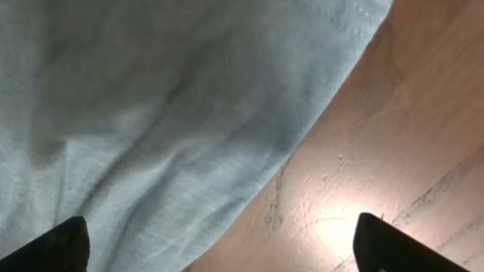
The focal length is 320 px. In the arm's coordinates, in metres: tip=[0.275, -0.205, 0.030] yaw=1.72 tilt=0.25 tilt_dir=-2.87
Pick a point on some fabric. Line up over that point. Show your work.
Fabric: at (126, 71)
Where the gripper would land: (222, 187)
Offset right in the picture ≈ -0.038 m
Offset up in the picture ≈ 0.049 m
Picture right, in the arm's axes = (cos(yaw), sin(yaw)) = (cos(1.72), sin(1.72)) = (-0.149, 0.989)
Picture up, in the arm's axes = (-sin(yaw), cos(yaw)) = (-0.989, -0.149)
Move = offset right · picture right + offset up · picture up = -0.038 · (-0.149, 0.989) + 0.049 · (-0.989, -0.149) = (-0.043, -0.045) m
Goal = tip + move = (0.275, -0.205) + (-0.043, -0.045) = (0.232, -0.250) m
Distance to move = √((-0.043)² + (-0.045)²) = 0.062 m
Lined up to begin with (within 0.02 m)? 0.062 ≥ 0.02, so no
